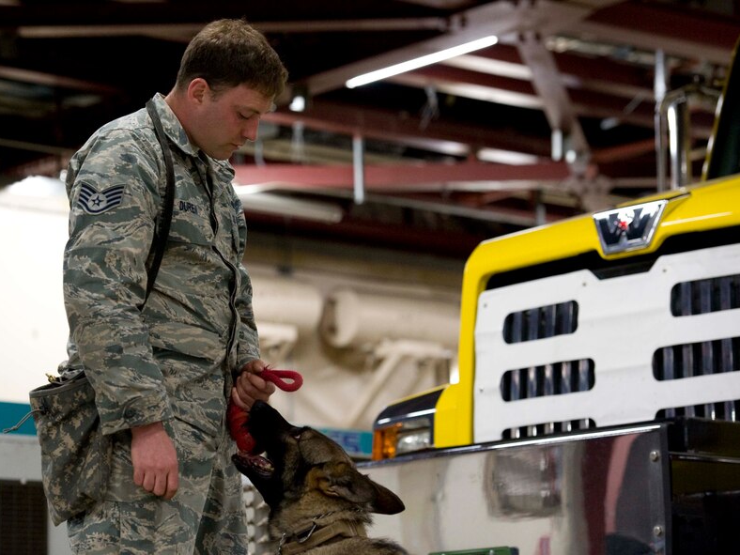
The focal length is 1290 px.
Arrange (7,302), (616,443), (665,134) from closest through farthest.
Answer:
(616,443) < (665,134) < (7,302)

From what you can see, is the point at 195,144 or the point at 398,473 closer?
the point at 195,144

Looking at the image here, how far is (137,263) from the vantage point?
3.06 metres

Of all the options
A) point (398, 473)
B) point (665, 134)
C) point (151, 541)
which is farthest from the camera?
point (665, 134)

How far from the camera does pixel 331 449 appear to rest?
4.17m

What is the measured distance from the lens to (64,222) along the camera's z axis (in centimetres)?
936

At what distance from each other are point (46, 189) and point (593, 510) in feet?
23.9

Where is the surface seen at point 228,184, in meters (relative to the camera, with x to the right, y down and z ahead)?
(-0.39, -0.25, 3.52)

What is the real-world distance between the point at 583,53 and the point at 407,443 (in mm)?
7790

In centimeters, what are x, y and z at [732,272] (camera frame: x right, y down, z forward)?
(125, -2, 444)

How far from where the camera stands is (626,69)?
12.0 m

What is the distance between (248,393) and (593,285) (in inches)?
73.2

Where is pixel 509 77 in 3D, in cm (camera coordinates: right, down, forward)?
(130, -186, 1197)

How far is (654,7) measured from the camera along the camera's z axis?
9.59 metres

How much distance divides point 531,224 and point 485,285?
10783 millimetres

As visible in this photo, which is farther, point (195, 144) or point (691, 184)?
point (691, 184)

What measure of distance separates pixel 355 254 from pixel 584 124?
3.29 meters

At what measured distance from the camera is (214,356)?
326 centimetres

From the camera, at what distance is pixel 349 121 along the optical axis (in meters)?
12.1

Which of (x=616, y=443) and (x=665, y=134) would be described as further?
(x=665, y=134)

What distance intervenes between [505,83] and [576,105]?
0.90 meters

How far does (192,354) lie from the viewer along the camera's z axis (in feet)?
10.5

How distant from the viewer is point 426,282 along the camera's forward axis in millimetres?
16295
